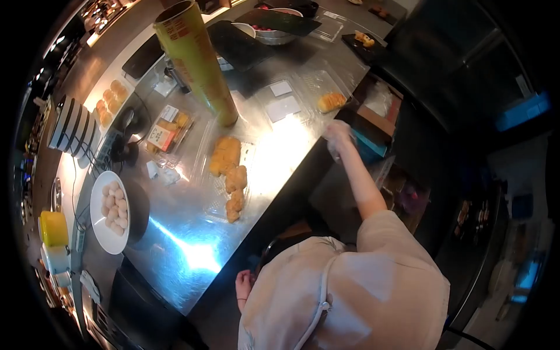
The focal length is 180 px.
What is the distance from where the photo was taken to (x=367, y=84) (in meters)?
1.090

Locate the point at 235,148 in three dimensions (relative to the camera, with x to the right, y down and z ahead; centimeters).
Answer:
(-16.9, -8.6, 56.8)

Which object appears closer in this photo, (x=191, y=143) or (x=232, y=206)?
(x=232, y=206)

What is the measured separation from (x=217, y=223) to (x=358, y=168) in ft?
1.507

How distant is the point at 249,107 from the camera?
0.631m

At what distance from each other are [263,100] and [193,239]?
0.568 metres

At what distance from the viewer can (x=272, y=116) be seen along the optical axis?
624mm

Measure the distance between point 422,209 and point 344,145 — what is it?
3.800 feet

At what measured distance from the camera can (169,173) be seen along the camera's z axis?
1.848 ft

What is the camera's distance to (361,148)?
4.462 feet

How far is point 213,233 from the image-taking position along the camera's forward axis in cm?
54.7

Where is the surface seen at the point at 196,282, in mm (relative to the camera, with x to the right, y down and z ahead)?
(-337, 398, 515)

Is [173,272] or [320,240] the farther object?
[173,272]

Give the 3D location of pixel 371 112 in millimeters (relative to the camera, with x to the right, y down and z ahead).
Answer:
(568, -421, 1068)

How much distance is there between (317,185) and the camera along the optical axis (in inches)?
57.26

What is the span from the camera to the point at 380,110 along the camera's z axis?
1.083 m

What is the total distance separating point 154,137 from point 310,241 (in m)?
0.660

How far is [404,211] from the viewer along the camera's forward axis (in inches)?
44.63

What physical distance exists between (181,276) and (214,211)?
12.35 inches

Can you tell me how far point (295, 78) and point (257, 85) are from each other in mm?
158
